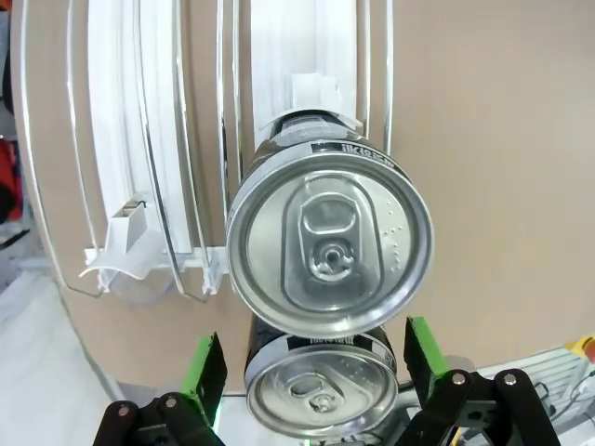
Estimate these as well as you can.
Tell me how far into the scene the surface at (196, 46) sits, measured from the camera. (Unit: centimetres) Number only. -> 18.6
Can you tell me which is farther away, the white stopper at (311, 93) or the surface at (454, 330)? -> surface at (454, 330)
